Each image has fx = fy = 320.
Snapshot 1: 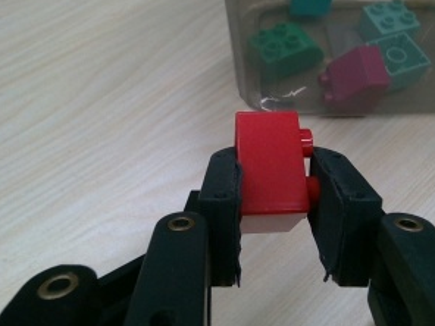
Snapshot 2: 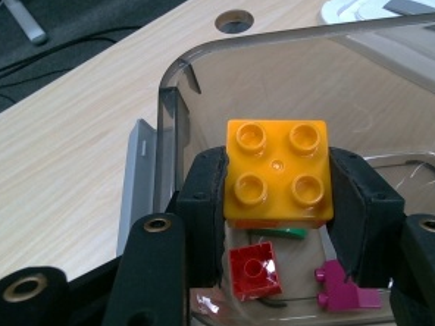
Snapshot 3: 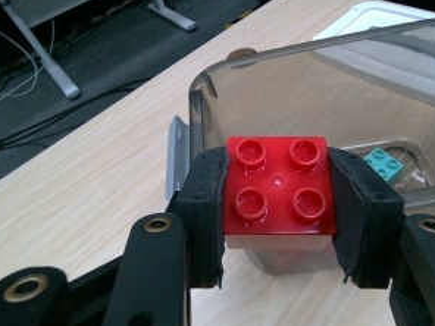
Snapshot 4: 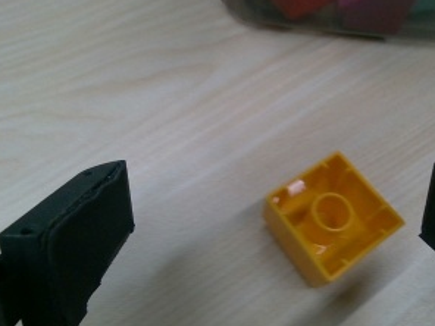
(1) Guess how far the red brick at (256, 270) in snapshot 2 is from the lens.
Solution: Maybe 0.220 m.
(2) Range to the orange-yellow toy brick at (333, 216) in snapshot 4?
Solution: Roughly 0.108 m from the viewpoint.
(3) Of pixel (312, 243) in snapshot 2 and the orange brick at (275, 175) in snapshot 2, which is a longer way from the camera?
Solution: Pixel (312, 243) in snapshot 2 sits farther back.
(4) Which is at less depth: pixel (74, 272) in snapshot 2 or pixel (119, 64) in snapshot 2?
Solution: That would be pixel (74, 272) in snapshot 2.
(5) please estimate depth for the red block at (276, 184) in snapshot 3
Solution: Its depth is about 0.097 m.
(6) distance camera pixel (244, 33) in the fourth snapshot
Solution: Roughly 0.171 m from the viewpoint.
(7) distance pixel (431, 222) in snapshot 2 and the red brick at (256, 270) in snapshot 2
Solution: Estimated: 0.166 m.
